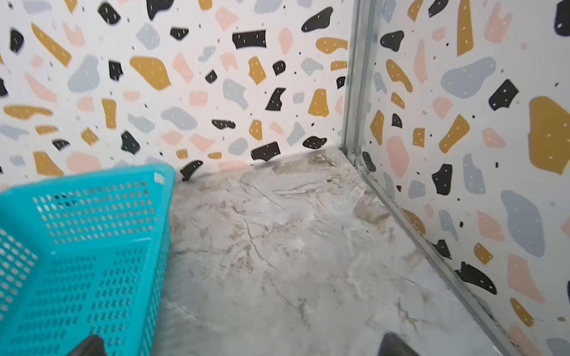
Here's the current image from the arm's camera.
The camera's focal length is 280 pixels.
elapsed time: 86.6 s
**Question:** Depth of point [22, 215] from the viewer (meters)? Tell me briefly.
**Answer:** The camera is 0.342 metres from point [22, 215].

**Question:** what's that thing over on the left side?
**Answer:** it's a turquoise plastic basket with holes in its sides.

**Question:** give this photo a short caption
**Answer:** plastic basket beside terrazzo-patterned walls

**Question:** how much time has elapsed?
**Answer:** 86.6 s

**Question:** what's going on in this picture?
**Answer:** a turquoise plastic basket sits on a marble-patterned surface, with terrazzo-patterned panels behind it and to the right.

